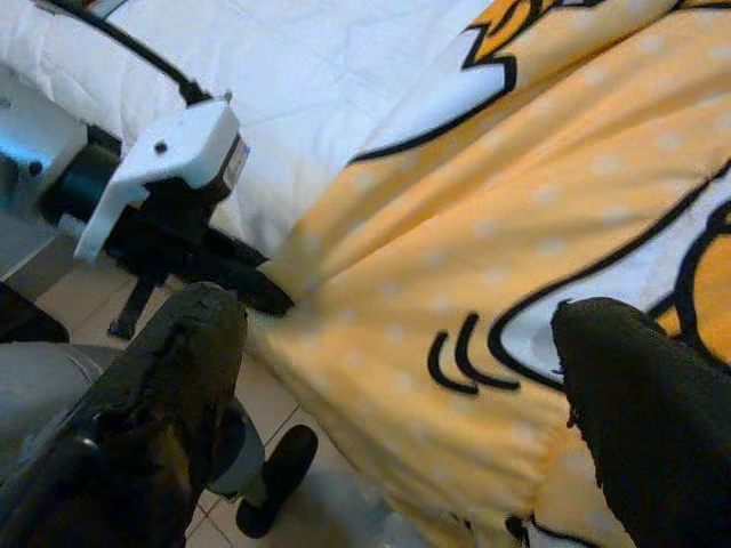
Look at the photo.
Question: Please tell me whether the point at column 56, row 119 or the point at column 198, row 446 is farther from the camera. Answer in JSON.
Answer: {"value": "point at column 56, row 119"}

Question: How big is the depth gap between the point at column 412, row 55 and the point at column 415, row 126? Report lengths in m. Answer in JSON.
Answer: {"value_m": 0.059}

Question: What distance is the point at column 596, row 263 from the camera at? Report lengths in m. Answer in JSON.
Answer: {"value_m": 0.207}

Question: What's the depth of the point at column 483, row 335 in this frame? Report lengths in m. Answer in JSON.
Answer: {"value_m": 0.224}

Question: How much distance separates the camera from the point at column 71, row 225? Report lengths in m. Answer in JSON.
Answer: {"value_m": 0.229}

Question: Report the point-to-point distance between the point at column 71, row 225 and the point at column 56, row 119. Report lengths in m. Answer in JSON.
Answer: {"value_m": 0.051}

